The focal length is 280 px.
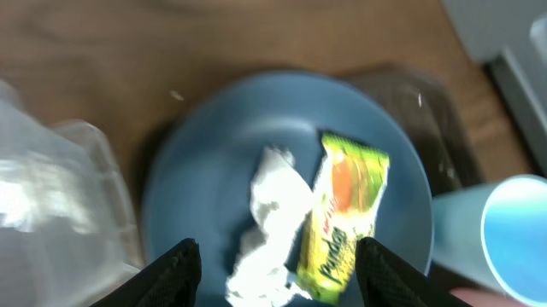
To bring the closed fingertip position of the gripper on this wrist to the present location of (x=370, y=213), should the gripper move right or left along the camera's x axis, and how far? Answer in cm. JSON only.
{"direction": "right", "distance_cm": 7.8}

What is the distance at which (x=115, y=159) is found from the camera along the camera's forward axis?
0.229m

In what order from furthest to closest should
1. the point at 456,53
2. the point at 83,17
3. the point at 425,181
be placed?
the point at 456,53 > the point at 83,17 > the point at 425,181

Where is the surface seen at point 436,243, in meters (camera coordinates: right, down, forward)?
(0.126, 0.070, 0.216)

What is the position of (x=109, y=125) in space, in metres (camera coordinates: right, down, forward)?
(-0.141, -0.024, 0.235)

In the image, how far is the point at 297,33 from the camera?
27.8 cm

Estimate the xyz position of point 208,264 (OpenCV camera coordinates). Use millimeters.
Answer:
(-51, 84, 210)

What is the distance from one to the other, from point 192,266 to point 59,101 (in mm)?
226

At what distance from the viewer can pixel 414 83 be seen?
0.278 m

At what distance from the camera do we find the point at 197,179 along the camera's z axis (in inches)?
8.47

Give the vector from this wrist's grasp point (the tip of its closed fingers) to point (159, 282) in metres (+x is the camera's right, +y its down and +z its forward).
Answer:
(-0.027, -0.003, -0.029)

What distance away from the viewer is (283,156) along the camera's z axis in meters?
0.230

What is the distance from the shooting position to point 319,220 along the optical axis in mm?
225

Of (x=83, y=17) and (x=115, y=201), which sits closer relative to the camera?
(x=115, y=201)

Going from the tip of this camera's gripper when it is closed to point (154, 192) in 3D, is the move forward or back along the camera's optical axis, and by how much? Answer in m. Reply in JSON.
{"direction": "forward", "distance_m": 0.087}

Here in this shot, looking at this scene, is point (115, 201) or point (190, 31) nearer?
point (115, 201)

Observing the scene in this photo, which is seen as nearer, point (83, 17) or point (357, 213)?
point (357, 213)

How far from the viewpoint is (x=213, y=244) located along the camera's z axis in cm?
21.9

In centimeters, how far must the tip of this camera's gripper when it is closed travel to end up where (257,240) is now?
12.5

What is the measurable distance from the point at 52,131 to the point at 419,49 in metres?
0.351

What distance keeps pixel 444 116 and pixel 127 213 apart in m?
0.302

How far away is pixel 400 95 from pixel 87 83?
0.291 metres

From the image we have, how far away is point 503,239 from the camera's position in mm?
205

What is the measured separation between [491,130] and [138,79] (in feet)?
1.152

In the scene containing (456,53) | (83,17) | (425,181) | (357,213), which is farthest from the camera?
(456,53)

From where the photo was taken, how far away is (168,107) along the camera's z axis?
24.5 cm

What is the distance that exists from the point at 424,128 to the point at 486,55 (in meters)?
0.104
